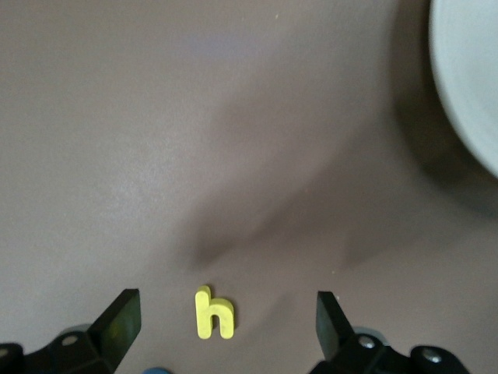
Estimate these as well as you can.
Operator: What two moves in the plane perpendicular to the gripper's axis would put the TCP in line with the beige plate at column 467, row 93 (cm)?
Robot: 12.6 cm to the right, 11.0 cm up
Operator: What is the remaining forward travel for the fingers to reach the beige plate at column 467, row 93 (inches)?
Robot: 0.2 in
